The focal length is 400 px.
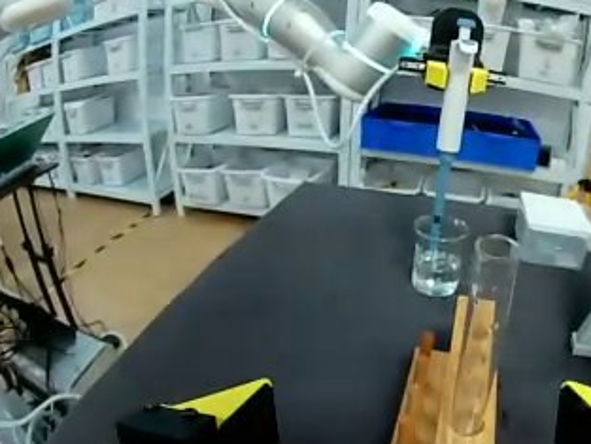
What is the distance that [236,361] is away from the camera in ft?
1.260

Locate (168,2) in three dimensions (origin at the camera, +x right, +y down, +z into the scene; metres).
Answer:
(-0.849, -1.271, 2.053)

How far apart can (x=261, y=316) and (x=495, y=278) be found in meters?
0.334

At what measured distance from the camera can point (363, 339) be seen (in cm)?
40.0

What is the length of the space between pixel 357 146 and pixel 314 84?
69.2 cm

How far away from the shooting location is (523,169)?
1590 mm

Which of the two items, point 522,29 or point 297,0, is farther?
point 522,29

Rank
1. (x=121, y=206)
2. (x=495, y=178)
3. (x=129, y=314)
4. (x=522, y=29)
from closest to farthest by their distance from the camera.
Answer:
(x=522, y=29)
(x=129, y=314)
(x=495, y=178)
(x=121, y=206)

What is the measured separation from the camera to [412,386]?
0.314 meters

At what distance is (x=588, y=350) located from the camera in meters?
0.318

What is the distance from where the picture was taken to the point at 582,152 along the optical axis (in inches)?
67.31

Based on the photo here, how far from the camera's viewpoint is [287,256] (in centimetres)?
56.7

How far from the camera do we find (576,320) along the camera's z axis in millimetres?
376

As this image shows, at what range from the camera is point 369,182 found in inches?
85.26

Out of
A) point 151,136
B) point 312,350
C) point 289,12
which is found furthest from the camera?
point 151,136

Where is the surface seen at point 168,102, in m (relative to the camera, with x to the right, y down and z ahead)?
(-0.808, -0.708, 2.289)

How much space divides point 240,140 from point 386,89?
0.918 metres

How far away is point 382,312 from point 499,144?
1.467 meters

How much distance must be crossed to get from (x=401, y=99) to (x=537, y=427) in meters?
2.270

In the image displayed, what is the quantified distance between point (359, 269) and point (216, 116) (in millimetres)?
2014

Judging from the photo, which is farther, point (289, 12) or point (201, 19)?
point (201, 19)

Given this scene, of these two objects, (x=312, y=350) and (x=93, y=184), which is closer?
(x=312, y=350)

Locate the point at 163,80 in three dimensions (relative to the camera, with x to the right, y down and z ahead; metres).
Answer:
(-1.059, -1.043, 2.787)
